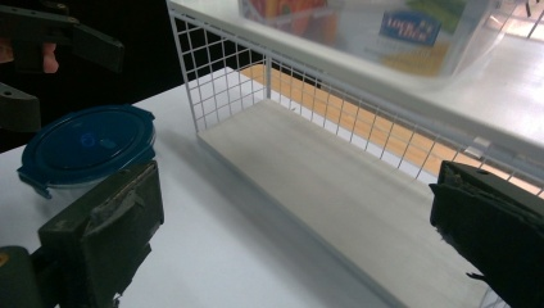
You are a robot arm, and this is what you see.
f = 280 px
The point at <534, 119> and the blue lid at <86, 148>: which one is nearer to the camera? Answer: point at <534, 119>
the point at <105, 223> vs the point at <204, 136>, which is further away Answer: point at <204, 136>
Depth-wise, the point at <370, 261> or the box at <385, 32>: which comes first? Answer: box at <385, 32>
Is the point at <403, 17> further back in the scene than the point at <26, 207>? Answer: no
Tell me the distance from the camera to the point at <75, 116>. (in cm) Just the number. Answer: 37.6
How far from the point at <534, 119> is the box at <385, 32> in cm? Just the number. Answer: 8.6
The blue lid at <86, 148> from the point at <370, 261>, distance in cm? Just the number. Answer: 34.3
